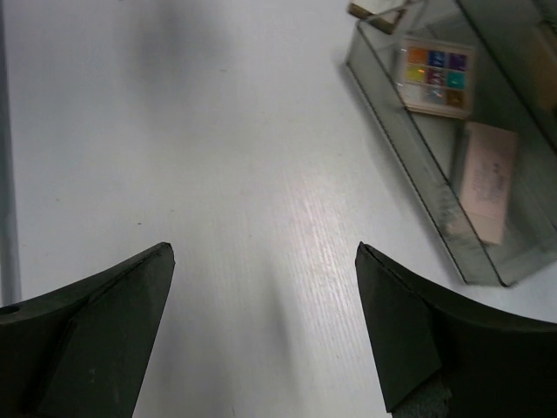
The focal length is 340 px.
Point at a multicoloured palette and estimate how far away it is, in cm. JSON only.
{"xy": [436, 69], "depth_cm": 31.9}
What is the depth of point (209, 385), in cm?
27.1
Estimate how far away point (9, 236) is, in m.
0.292
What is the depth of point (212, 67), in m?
0.330
